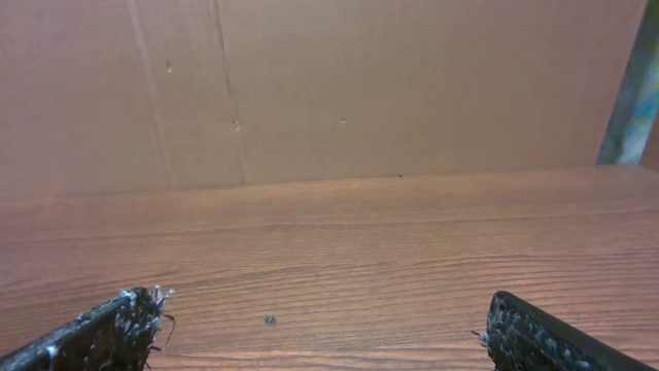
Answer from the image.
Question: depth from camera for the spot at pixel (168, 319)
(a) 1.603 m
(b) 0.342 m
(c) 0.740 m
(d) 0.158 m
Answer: b

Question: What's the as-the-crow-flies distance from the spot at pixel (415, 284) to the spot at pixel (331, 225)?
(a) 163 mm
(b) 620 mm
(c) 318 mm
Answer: a

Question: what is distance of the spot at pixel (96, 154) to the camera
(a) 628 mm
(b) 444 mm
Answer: a

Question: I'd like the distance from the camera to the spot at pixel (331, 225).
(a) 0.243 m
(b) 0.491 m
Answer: b

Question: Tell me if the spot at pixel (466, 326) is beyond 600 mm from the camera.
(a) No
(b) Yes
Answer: a

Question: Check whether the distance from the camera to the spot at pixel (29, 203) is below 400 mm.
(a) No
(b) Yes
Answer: a

